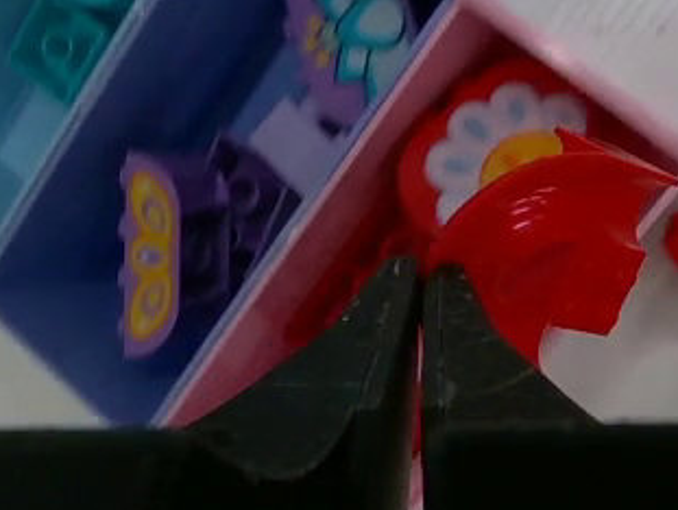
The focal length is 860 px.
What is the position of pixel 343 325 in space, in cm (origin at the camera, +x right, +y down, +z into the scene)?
(0.1, 0.9, 11.2)

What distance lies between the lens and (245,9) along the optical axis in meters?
0.28

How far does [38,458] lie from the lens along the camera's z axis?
1.40 inches

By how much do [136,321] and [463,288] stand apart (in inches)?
6.66

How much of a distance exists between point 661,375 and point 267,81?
170 mm

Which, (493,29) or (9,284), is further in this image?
(9,284)

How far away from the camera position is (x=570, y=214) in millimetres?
150

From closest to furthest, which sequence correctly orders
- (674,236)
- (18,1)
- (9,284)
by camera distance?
(674,236) → (9,284) → (18,1)

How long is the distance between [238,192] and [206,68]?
4.3cm

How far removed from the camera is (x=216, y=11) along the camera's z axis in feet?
0.89

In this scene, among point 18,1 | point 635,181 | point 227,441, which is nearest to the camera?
point 227,441

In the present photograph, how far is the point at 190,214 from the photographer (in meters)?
0.27

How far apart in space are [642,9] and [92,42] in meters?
0.19

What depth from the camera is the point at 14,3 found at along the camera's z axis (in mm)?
312

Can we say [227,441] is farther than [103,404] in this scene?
No

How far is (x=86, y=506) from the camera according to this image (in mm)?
34

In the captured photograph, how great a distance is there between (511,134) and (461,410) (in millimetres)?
167

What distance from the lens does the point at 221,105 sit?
0.31m

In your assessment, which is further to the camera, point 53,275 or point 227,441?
point 53,275

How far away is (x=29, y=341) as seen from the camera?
0.27 m

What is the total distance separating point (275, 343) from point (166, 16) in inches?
4.32

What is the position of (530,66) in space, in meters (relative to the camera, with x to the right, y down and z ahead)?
(0.056, -0.055, 0.242)

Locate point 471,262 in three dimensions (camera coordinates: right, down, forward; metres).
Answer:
(0.023, 0.001, 0.146)
